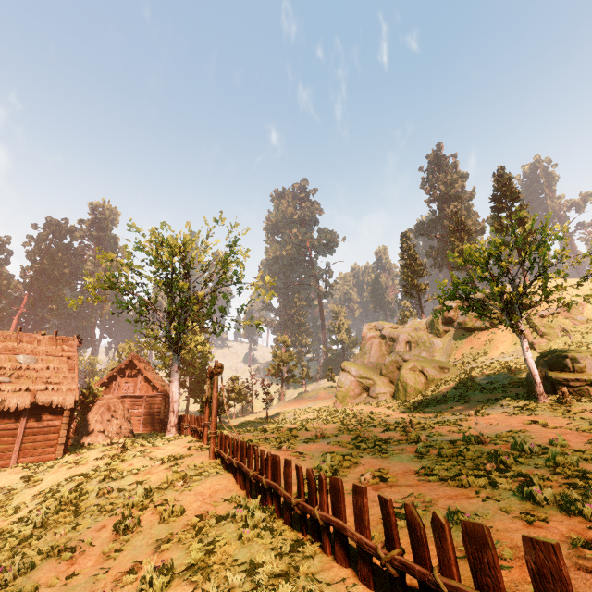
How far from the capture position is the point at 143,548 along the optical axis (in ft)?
22.4

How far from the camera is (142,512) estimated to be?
8438mm

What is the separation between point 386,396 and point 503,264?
62.5 ft

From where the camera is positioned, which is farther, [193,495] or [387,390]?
[387,390]

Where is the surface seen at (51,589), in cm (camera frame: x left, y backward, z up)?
(508, -614, -609)

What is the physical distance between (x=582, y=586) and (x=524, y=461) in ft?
17.9

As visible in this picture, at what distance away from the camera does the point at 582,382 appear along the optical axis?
50.5 ft

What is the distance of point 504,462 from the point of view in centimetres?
831

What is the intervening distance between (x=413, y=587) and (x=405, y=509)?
1.34 metres

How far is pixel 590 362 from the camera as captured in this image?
1586 centimetres

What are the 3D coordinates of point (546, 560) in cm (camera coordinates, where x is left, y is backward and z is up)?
(-215, -254, -227)

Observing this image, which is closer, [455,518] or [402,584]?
[402,584]

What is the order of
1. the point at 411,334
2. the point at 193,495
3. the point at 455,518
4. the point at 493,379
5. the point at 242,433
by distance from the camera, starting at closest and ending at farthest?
1. the point at 455,518
2. the point at 193,495
3. the point at 242,433
4. the point at 493,379
5. the point at 411,334

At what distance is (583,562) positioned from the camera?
4.10 metres

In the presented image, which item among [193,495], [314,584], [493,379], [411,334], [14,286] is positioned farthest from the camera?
[14,286]

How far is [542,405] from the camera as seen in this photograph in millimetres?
15070

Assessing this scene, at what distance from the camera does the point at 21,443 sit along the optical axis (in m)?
16.6

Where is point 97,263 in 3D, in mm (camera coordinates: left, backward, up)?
(53290, -79500, 8820)

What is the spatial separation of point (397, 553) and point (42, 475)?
16797mm

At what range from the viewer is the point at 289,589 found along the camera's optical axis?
13.6 feet

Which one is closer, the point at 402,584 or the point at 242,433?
the point at 402,584

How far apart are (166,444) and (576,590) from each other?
676 inches

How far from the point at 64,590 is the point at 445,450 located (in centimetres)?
1029
